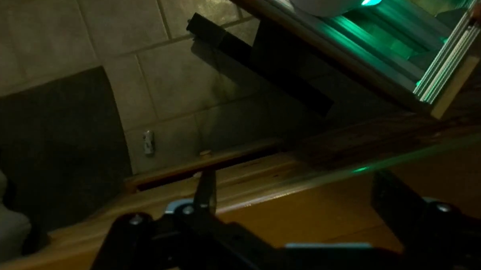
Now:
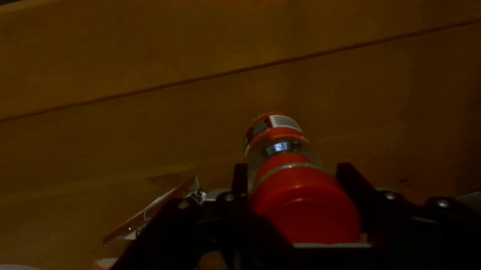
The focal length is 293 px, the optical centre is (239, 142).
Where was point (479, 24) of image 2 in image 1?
[371, 231]
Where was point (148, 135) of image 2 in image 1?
out of view
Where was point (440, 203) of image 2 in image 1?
on the gripper
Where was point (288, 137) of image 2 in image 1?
out of view
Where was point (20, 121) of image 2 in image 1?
out of view
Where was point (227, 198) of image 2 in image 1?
on the gripper
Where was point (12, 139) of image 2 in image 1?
out of view
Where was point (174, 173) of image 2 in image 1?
out of view
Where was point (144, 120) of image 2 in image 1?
out of view
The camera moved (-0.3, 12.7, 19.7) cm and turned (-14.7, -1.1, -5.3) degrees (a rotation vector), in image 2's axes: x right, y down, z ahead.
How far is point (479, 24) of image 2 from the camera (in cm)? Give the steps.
Same point in image 1: (371, 231)
Lens distortion: small
Corrected for the turn = (371, 231) rotated by (14.7, 1.1, 5.3) degrees = (366, 165)
Shift in y = 165 - 24 = 141 px
Pixels from centre = 165 - 142 = 23 px
Depth = (focal length * move down - pixels from centre * move ahead) / shift = (293 * 12.7 - 23 * 19.7) / 141 = (3721.1 - 453.1) / 141 = 3268 / 141 = 23.2 cm
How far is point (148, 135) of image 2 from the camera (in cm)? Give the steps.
Same point in image 1: out of view, so can't triangulate
Estimated depth ~ 26.8 cm
